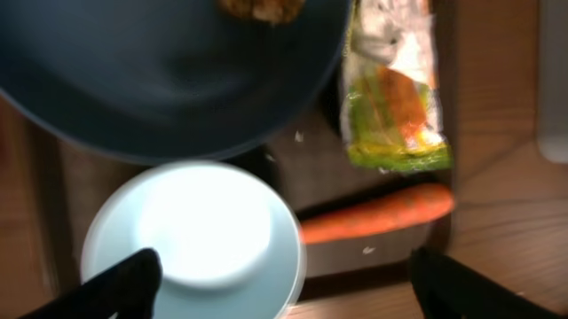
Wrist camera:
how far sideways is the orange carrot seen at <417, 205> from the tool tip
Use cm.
It comes to 9.8 cm right.
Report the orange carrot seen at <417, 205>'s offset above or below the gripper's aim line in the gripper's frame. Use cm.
Move 5.2 cm down.
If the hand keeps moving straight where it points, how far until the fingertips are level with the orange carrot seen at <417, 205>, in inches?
Estimated 4.2 in.
